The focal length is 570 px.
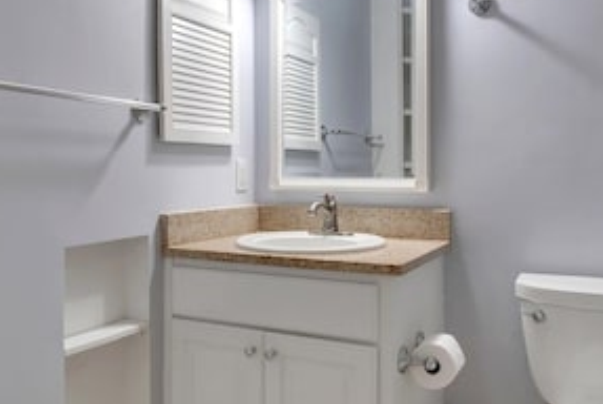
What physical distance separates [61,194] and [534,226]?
4.68ft

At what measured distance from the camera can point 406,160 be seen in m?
2.03

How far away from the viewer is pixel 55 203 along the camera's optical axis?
1.50m

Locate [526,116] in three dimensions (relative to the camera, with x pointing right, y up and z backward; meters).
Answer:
(0.74, 0.28, -1.84)

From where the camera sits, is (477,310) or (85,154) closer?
(85,154)

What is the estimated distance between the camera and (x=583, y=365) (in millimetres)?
1564

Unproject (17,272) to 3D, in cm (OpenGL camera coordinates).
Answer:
(-67, -17, -140)

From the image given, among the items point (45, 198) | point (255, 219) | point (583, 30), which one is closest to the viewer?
point (45, 198)

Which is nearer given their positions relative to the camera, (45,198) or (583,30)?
(45,198)

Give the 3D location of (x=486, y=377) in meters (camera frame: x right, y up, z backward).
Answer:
(0.63, -0.59, -1.92)

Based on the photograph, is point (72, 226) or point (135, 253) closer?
point (72, 226)

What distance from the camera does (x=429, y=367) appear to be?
1.61m

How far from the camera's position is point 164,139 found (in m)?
1.84

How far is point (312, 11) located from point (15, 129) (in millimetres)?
1229

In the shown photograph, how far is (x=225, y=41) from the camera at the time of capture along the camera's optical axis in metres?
2.12

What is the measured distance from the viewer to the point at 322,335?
160 centimetres

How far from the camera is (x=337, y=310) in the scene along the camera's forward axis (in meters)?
1.57

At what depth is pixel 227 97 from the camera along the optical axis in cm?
214

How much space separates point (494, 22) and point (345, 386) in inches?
49.8

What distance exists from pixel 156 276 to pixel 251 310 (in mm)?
347

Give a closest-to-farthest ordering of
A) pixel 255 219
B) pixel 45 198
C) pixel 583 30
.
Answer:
pixel 45 198 → pixel 583 30 → pixel 255 219

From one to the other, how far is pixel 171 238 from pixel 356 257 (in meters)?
0.62

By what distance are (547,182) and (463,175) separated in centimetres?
27
